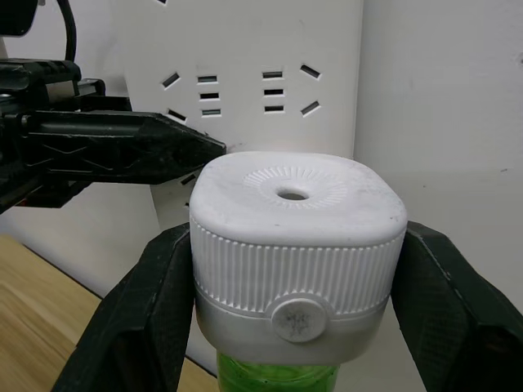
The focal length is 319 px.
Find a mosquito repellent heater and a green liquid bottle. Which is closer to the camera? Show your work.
Mosquito repellent heater: pixel (298, 246), depth ≈ 6.8 cm
Green liquid bottle: pixel (279, 376), depth ≈ 9.2 cm
Comparison: 6.8 < 9.2
Answer: mosquito repellent heater
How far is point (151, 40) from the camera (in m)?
0.115
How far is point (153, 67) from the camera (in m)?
0.120
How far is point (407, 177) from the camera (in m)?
0.143
